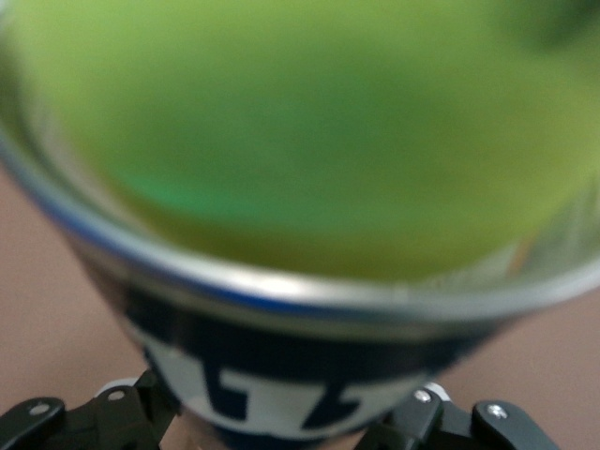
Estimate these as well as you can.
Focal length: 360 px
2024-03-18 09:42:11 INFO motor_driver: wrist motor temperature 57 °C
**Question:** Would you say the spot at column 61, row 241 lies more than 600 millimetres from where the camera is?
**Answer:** nope

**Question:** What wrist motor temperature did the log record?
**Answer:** 57 °C

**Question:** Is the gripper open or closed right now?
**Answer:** It looks open, with its two sides spread apart.

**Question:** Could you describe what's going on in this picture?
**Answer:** A round container with a shiny metal rim fills most of the view, with something blurry and green at its opening. Its outside is dark with pale markings, and black gripper parts show at the bottom on both sides. The background is a plain brownish-pink surface.

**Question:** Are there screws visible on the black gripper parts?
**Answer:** Yes, there are.

